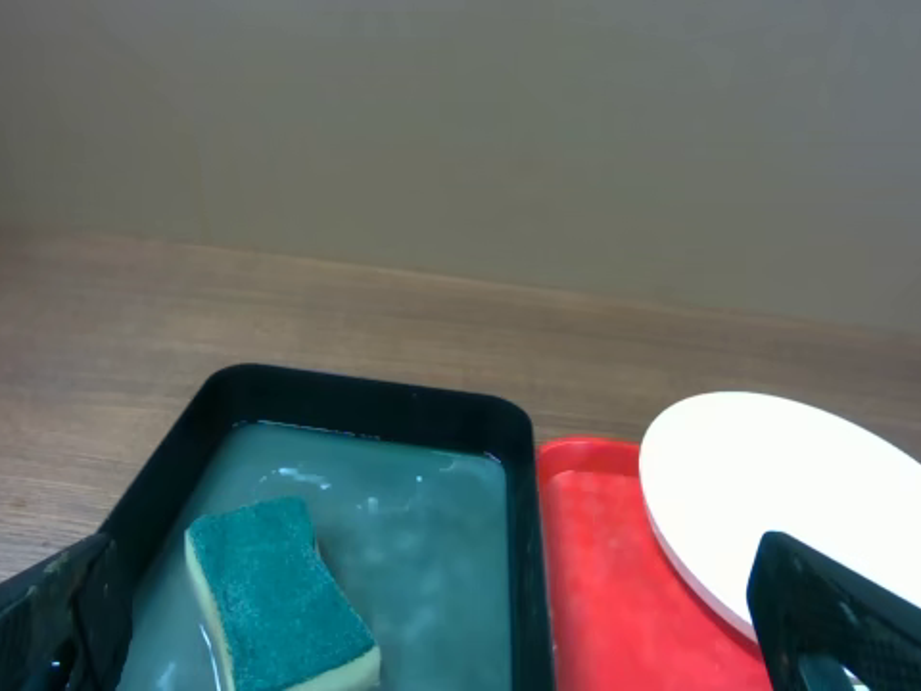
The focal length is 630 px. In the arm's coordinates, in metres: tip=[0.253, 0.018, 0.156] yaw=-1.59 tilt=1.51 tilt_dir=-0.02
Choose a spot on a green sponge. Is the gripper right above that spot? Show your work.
Green sponge: at (292, 636)
Going straight down, the gripper lands: below the image
Error right in the image ≈ -0.039 m
Error up in the image ≈ 0.084 m
Image right, in the arm's axes = (cos(yaw), sin(yaw)) = (cos(-1.59), sin(-1.59)) = (-0.019, -1.000)
Image up, in the arm's axes = (-sin(yaw), cos(yaw)) = (1.000, -0.019)
Move = error right × image right + error up × image up = -0.039 × (-0.019, -1.000) + 0.084 × (1.000, -0.019) = (0.085, 0.037) m
Target = tip + move = (0.253, 0.018) + (0.085, 0.037) = (0.338, 0.055) m
Length of the move = √(0.085² + 0.037²) = 0.093 m
Lined up (within 0.02 m)? 0.093 ≥ 0.02, so no
